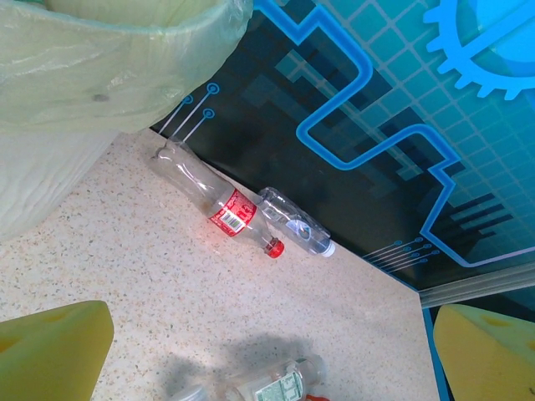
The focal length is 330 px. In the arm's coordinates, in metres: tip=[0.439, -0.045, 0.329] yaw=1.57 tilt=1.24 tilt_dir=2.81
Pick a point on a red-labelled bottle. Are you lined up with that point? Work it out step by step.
Red-labelled bottle: at (232, 209)
Spot straight below the gripper: (28, 396)
Gap right in the image ~ 0.152 m
Gap up in the image ~ 0.239 m
Image right, in the arm's axes = (cos(yaw), sin(yaw)) = (cos(1.57), sin(1.57)) = (0.001, 1.000)
Image up, in the arm's axes = (-sin(yaw), cos(yaw)) = (-1.000, 0.001)
Move = gap right * image right + gap up * image up = 0.152 * (0.001, 1.000) + 0.239 * (-1.000, 0.001) = (-0.239, 0.152) m
Target = tip + move = (0.439, -0.045) + (-0.239, 0.152) = (0.200, 0.107) m
Length of the move = sqrt((-0.239)**2 + 0.152**2) = 0.283 m
Lined up (within 0.02 m)? 0.283 >= 0.02, so no
